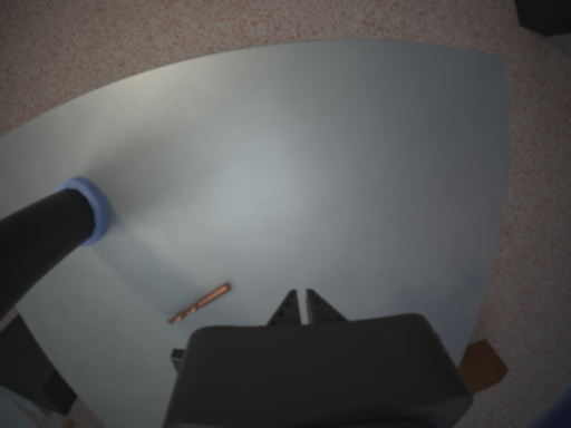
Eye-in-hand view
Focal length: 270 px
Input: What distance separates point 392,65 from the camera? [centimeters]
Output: 24.6 centimeters.
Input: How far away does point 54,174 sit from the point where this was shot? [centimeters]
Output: 27.3 centimeters.
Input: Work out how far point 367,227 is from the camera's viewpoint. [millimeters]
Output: 306 millimeters.
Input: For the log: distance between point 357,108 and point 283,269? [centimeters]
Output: 20.1 centimeters.
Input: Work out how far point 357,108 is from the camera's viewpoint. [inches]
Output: 10.3 inches.
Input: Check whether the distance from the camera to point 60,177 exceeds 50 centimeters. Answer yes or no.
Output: No.
